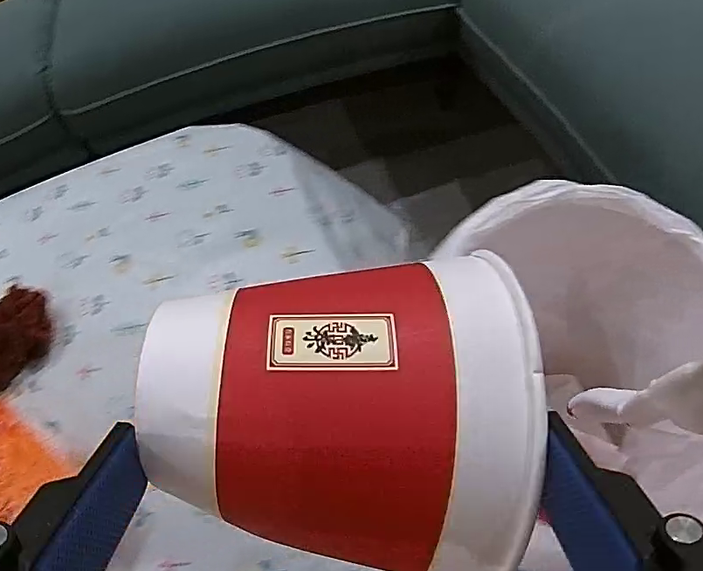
Q1. Does the gap between the lens and the dark red scrap at 3,340 exceed 0.2 metres?
A1. Yes.

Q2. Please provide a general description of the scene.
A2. A gripper holds a paper cup on its side in front of a surface covered with a patterned cloth. A bin with a white liner stands to the right, and greenish upholstered furniture is visible in the background. A dark red item and a fuzzy-looking orange item lie at the left edge.

Q3. checking depth order, the table at 173,249 or the green corner sofa at 243,39 nearer the camera?
A3. table

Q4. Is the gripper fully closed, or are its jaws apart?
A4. Open, around an object.

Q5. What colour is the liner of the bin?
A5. The liner of the bin is white.

